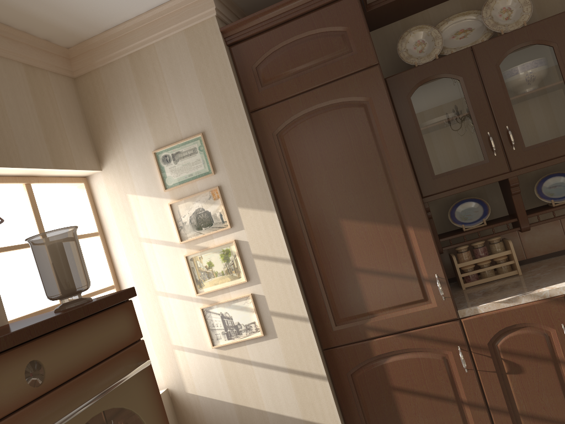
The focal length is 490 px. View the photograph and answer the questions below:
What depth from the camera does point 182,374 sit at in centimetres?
234

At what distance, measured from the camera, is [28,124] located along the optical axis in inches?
78.9

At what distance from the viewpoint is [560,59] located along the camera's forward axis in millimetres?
2138

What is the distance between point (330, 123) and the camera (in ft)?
6.96

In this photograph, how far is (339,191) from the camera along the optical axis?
213cm

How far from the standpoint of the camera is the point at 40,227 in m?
2.03

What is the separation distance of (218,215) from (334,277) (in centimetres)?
60

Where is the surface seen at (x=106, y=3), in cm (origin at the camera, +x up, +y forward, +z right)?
(88, 206, -74)

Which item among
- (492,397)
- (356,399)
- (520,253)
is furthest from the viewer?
(520,253)

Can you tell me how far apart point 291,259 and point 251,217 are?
0.26 m

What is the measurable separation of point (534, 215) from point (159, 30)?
1.93 metres

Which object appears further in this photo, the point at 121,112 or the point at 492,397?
the point at 121,112

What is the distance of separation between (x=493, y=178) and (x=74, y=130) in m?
1.94

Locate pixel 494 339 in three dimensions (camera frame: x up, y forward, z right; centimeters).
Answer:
(-52, 200, 86)

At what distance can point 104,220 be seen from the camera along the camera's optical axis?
2399 mm

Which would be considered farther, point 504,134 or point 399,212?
point 504,134

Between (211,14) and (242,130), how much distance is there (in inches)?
21.0

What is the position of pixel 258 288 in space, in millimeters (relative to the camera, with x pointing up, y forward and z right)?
(-345, 2211, -108)

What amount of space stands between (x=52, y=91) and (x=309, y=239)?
1339mm

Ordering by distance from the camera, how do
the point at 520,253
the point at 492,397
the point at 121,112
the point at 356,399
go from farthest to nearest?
the point at 520,253 → the point at 121,112 → the point at 356,399 → the point at 492,397

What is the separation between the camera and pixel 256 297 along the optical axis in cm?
222

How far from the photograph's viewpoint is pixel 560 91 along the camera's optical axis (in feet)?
7.06
